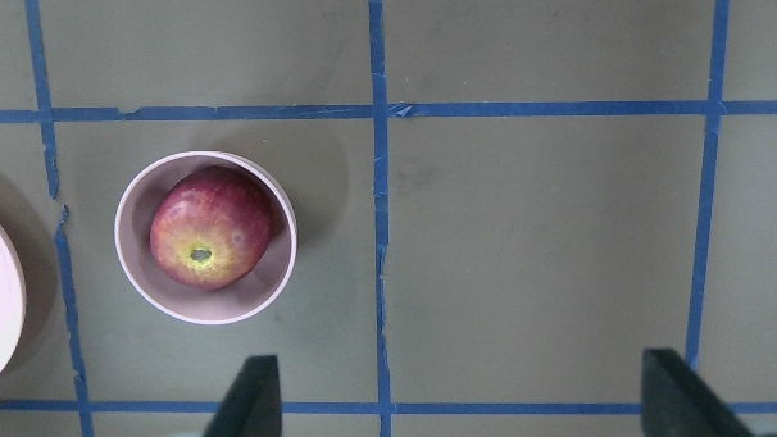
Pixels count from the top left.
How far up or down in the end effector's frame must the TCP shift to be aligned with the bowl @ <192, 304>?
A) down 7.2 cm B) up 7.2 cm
A)
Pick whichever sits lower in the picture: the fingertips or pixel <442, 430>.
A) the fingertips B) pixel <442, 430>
B)
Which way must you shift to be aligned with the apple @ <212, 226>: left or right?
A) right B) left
B)
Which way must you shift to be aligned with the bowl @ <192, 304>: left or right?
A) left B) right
A)
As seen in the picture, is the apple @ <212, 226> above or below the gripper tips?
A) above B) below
A)
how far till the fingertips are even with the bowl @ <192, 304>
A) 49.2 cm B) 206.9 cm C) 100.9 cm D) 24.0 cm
D)
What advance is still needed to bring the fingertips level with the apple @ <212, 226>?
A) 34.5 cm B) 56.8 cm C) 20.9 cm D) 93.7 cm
C)
